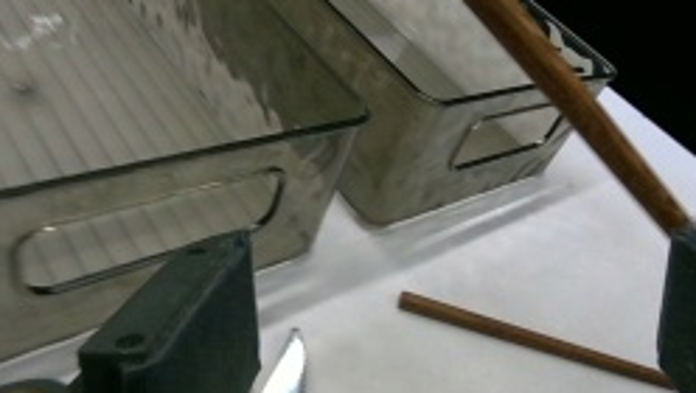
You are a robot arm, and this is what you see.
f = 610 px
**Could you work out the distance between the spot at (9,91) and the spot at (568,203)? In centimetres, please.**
29.6 centimetres

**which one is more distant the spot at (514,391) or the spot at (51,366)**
the spot at (514,391)

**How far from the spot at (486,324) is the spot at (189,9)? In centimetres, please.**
20.9 centimetres

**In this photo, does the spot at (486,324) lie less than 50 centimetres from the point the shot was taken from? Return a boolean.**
true

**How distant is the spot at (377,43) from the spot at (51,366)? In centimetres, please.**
29.7 centimetres

